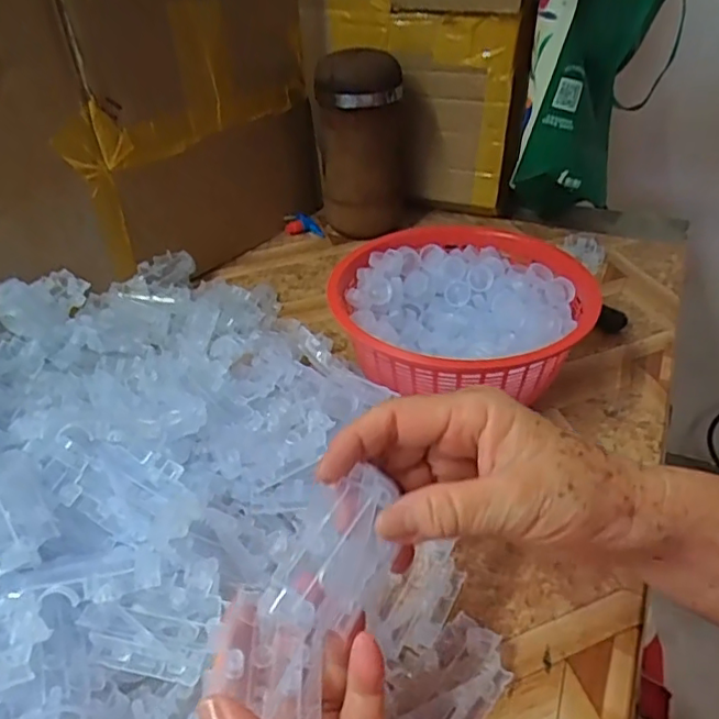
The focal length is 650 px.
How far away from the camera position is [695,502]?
0.28 metres

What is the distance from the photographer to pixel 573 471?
26.2 centimetres

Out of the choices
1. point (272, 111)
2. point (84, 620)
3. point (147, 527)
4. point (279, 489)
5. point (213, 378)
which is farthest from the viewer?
point (272, 111)

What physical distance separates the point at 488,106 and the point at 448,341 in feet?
1.28

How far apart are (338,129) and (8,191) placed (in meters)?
0.33

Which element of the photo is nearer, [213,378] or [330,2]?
[213,378]

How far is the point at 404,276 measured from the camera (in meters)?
0.53

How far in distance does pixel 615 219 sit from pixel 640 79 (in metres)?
0.17

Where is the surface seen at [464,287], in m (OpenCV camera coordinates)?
(0.084, -0.058, 0.517)

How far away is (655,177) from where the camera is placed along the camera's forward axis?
45.33 inches

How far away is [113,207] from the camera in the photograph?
55.7 cm

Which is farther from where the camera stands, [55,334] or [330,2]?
[330,2]

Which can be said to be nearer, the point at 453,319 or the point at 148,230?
the point at 453,319

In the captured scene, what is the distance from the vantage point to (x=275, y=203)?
2.435ft

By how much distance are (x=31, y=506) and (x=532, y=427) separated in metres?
0.24

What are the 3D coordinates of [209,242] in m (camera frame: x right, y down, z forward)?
(-0.155, -0.121, 0.668)

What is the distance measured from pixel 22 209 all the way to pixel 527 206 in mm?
529

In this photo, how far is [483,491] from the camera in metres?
0.26

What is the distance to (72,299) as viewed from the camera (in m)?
0.51

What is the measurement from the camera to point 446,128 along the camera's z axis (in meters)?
0.74

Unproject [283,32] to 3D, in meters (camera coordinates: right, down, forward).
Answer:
(-0.078, -0.333, 0.658)

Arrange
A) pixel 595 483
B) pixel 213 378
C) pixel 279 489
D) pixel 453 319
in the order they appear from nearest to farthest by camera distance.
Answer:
pixel 595 483, pixel 279 489, pixel 213 378, pixel 453 319

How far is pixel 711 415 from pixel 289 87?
1193 mm
